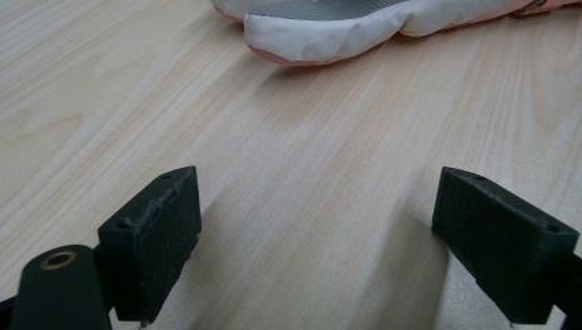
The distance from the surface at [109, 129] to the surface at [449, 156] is five inches.
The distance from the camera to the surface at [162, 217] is three inches.
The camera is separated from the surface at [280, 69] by five inches.
